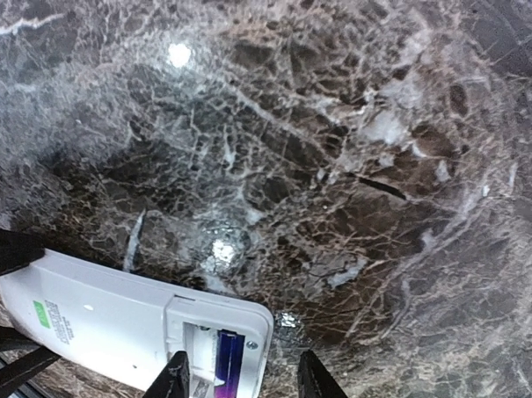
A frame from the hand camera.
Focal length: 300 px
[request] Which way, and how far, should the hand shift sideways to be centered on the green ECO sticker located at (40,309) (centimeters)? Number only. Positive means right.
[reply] -9.1
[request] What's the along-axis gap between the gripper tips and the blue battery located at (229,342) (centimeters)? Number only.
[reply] 0.6
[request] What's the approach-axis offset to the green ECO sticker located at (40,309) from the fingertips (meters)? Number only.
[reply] 0.018
